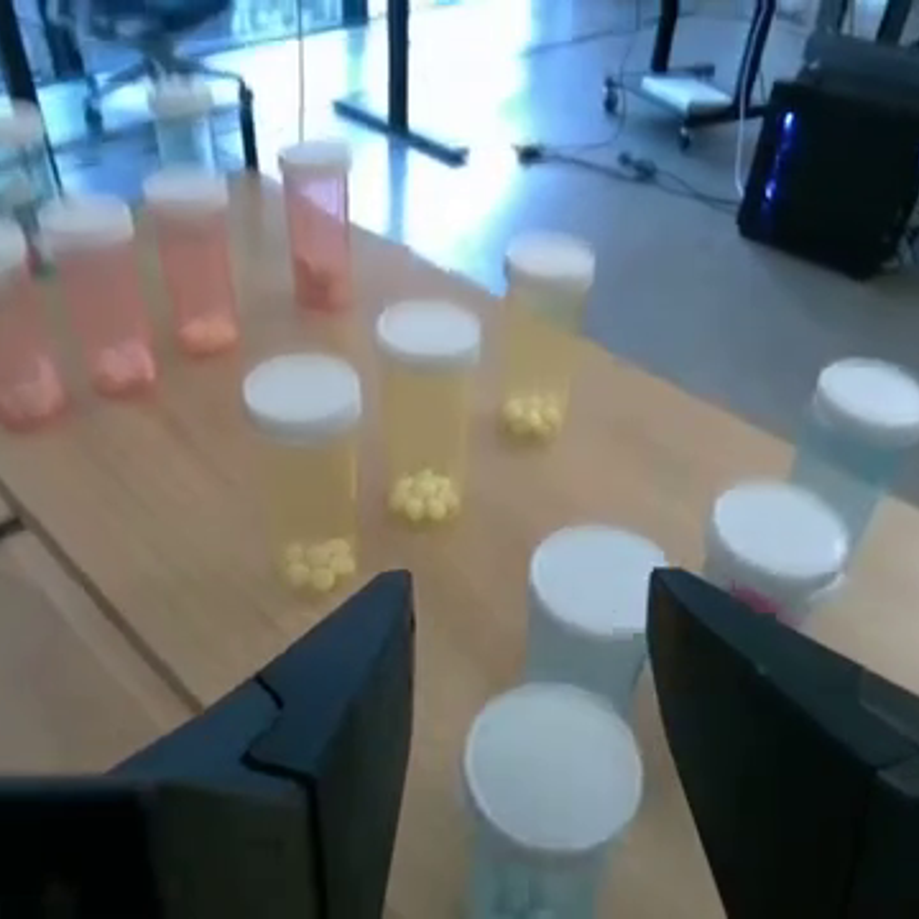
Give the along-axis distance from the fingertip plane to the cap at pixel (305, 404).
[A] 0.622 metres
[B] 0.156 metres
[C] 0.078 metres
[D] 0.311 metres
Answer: C
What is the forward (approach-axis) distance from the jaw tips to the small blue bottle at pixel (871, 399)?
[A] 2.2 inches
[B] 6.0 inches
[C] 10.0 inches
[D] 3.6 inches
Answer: D
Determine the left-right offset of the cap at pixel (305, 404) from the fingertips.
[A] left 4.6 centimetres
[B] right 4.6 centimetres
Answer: A
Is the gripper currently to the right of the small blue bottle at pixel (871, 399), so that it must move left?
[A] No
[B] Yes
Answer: A
